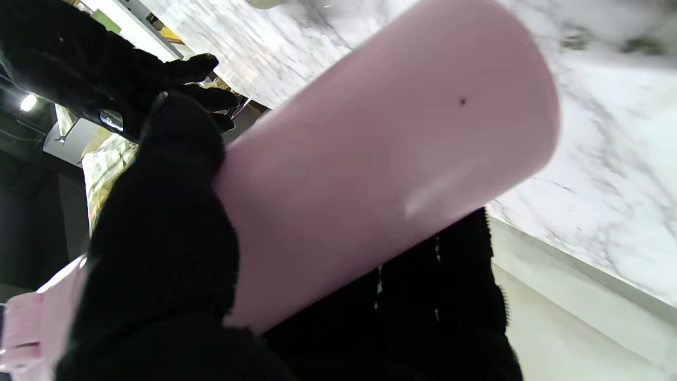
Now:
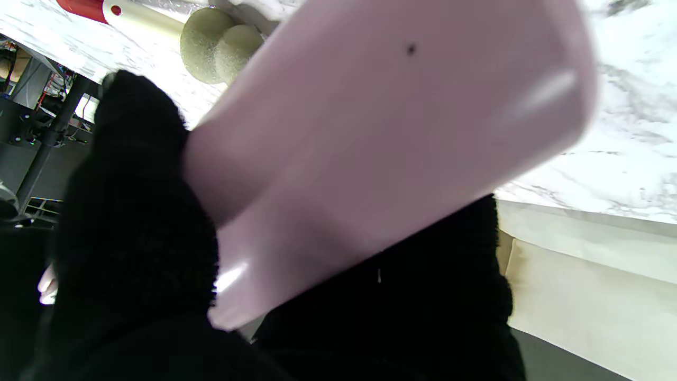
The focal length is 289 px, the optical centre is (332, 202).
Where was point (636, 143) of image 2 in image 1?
[591, 187]
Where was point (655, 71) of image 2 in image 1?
[637, 126]
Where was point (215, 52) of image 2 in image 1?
out of view
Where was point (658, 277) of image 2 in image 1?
[560, 304]
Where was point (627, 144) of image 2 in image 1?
[583, 186]
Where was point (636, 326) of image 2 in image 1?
[526, 338]
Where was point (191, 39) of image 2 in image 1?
out of view
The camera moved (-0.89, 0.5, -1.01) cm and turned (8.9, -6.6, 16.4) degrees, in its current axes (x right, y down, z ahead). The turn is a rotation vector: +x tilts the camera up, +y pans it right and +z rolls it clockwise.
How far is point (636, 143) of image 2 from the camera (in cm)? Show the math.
Match in image 1: (591, 187)
Lens distortion: small
With the camera's turn undone = (591, 187) rotated by (-8.9, 6.6, -16.4) degrees = (642, 147)
Parallax in x = 642 - 636 = 6 px, too small to triangulate
Depth: about 20.1 cm
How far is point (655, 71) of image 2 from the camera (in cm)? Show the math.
Match in image 1: (637, 126)
Lens distortion: too large to triangulate
Depth: about 14.7 cm
